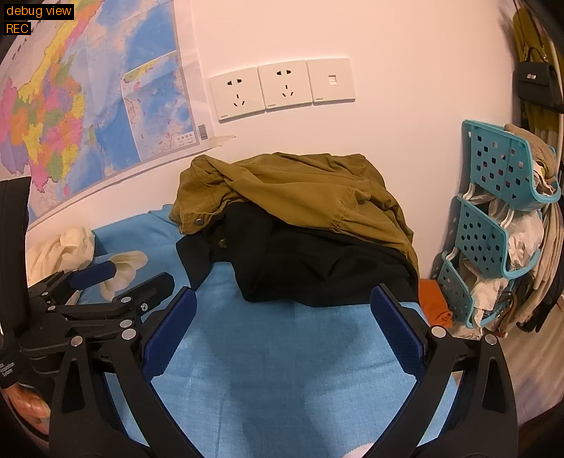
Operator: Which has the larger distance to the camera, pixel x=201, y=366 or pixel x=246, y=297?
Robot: Pixel x=246, y=297, by depth.
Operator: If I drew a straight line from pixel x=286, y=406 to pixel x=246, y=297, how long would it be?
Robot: Just about 13.4 cm.
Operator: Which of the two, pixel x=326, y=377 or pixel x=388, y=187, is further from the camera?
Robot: The more distant is pixel x=388, y=187.
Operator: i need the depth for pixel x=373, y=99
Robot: 34.7 cm or so.
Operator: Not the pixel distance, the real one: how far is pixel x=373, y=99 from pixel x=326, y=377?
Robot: Approximately 45.5 cm.
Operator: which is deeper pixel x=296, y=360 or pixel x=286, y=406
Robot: Pixel x=296, y=360, it's more distant.
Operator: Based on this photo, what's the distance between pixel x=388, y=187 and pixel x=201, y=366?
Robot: Roughly 47.0 cm in a straight line.
